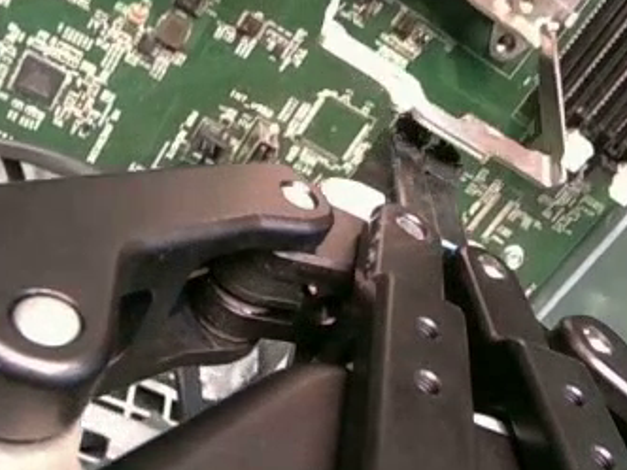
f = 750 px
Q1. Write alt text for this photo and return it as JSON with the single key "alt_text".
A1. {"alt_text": "Black jointed robot fingers holding a dark-bristled brush against a green circuit board"}

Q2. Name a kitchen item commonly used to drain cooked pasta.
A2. A colander

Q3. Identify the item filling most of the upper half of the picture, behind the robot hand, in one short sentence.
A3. It is a green circuit board covered with small electronic components.

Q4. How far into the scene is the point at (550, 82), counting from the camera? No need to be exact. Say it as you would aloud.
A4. Eight inches.

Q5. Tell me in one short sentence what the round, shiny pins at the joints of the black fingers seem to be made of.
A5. They seem to be made of metal.

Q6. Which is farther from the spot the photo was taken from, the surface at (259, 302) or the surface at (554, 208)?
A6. The surface at (554, 208).

